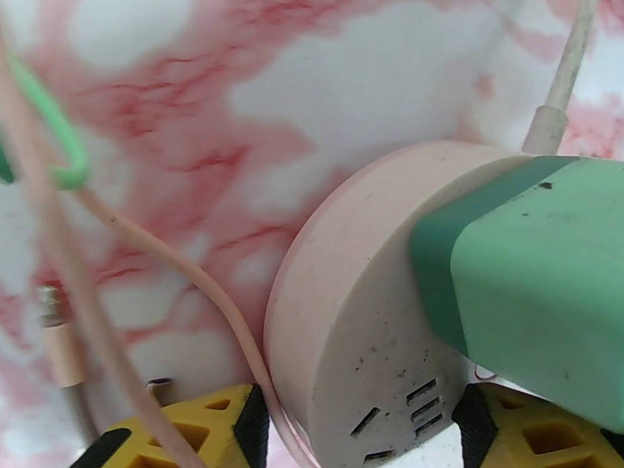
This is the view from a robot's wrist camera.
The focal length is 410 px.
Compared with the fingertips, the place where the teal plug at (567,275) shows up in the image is higher.
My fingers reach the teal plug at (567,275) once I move 2.8 cm to the right, 5.5 cm up and 2.8 cm back.
